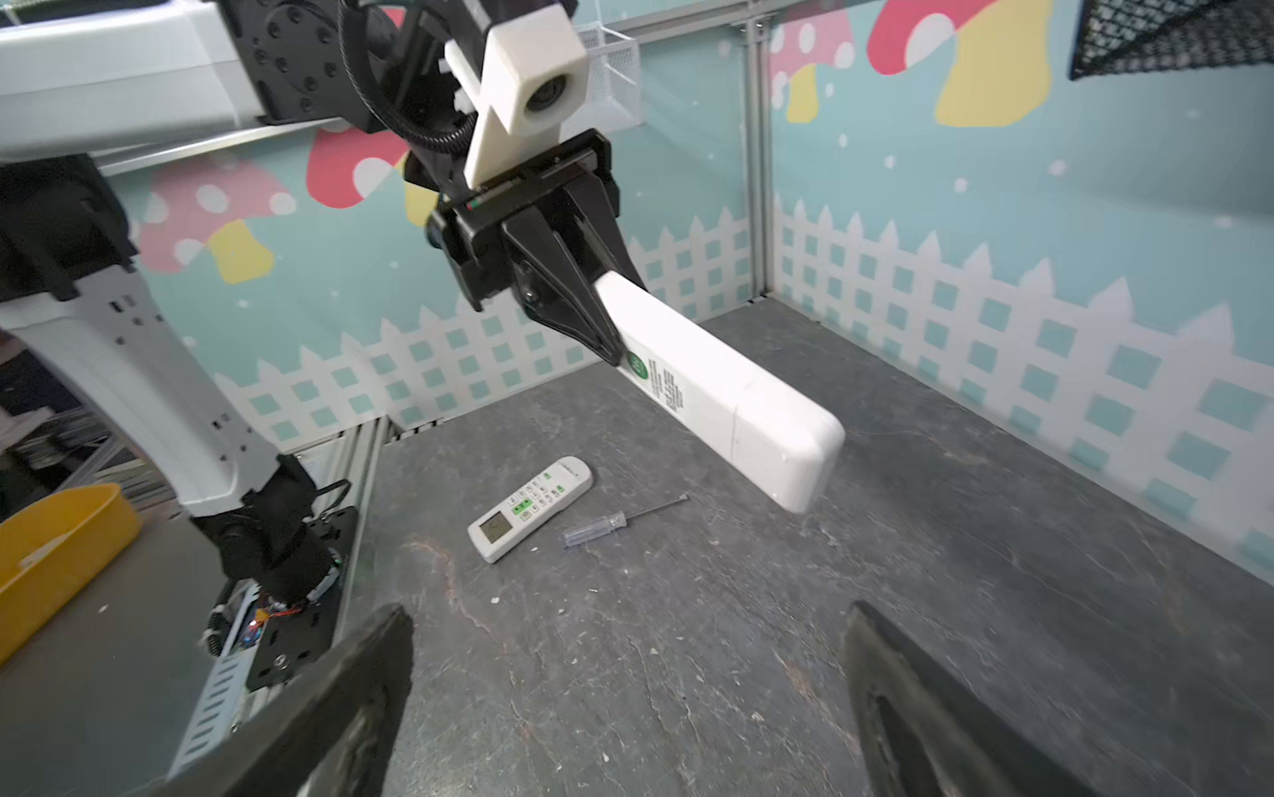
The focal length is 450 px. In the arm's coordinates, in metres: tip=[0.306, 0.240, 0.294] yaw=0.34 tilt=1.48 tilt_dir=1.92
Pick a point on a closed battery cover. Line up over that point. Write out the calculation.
Closed battery cover: pixel (778, 449)
Going straight down, the gripper lands: below the picture
Offset right in the picture: about 0.055 m
Offset up in the picture: about 0.071 m
Picture right, in the arm's axes = (cos(yaw), sin(yaw)) = (cos(0.34), sin(0.34)) = (0.943, 0.333)
Picture up, in the arm's axes = (-sin(yaw), cos(yaw)) = (-0.333, 0.943)
Move = offset right * picture right + offset up * picture up = 0.055 * (0.943, 0.333) + 0.071 * (-0.333, 0.943) = (0.028, 0.085) m
Goal = tip + move = (0.306, 0.240) + (0.028, 0.085) = (0.334, 0.325) m
Distance to move = sqrt(0.028^2 + 0.085^2) = 0.089 m
Lined up before the move (within 0.02 m)? 0.089 >= 0.02, so no
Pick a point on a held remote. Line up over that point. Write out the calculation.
Held remote: pixel (724, 400)
Going straight down, the gripper lands: below the picture
Offset right in the picture: about 0.039 m
Offset up in the picture: about 0.090 m
Picture right, in the arm's axes = (cos(yaw), sin(yaw)) = (cos(0.34), sin(0.34)) = (0.943, 0.333)
Picture up, in the arm's axes = (-sin(yaw), cos(yaw)) = (-0.333, 0.943)
Move = offset right * picture right + offset up * picture up = 0.039 * (0.943, 0.333) + 0.090 * (-0.333, 0.943) = (0.007, 0.098) m
Goal = tip + move = (0.306, 0.240) + (0.007, 0.098) = (0.313, 0.338) m
Distance to move = sqrt(0.007^2 + 0.098^2) = 0.098 m
Lined up before the move (within 0.02 m)? 0.098 >= 0.02, so no
